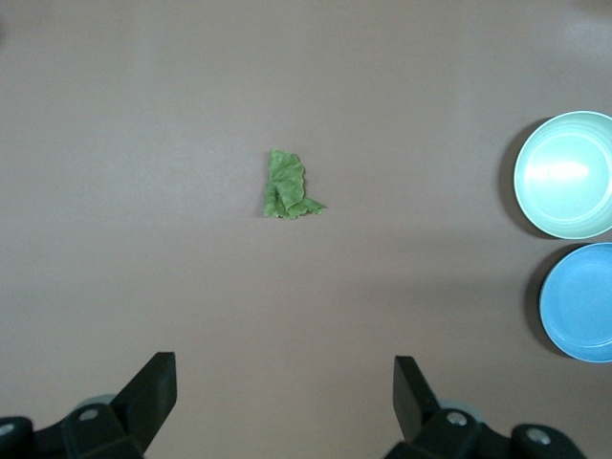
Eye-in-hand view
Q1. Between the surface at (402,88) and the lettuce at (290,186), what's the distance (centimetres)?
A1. 24.0

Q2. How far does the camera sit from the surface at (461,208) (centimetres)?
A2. 60.8

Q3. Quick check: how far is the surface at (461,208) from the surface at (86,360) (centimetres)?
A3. 68.8

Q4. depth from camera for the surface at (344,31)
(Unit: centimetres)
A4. 58.7

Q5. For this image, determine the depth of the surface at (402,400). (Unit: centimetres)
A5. 13.4

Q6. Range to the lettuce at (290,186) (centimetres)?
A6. 59.2

